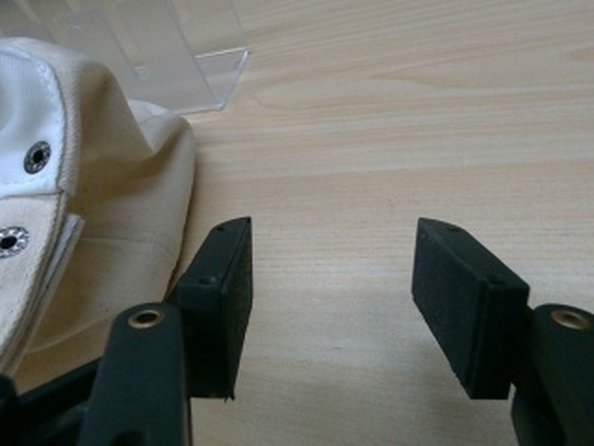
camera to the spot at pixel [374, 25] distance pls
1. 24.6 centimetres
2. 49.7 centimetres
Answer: 1
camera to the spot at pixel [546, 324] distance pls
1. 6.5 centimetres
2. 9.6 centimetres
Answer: 1
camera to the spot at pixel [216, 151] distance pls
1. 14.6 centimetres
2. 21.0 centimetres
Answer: 2
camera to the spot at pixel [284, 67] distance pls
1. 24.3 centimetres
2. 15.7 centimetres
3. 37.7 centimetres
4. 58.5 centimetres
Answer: 1
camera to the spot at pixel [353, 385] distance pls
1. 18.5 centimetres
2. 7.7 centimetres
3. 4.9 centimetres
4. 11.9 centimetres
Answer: 4
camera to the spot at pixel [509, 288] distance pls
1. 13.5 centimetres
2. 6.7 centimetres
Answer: 2
